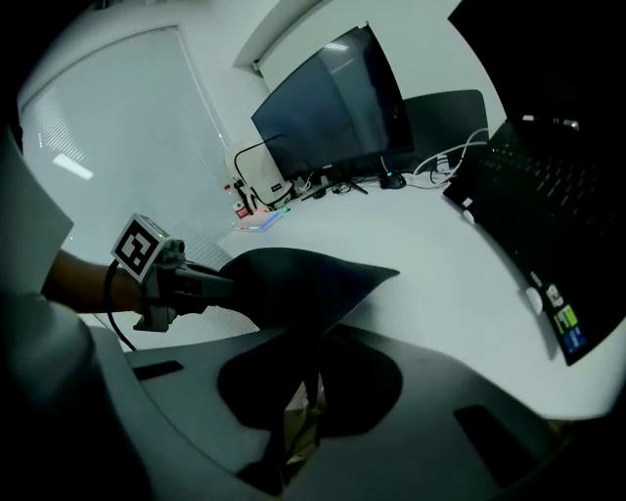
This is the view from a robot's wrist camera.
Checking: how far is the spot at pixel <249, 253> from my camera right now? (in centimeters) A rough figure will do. 24 cm
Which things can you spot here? A monitor, a laptop, cables, a white desk, a dark pointed piece of material, and an arm with a gripper carrying a black-and-white marker cube.
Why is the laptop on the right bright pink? It isn't pink; it's black.
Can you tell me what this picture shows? A wide-angle view of a white desk with a monitor and a laptop, while a gripper with a patterned cube holds something dark at the desk's edge.
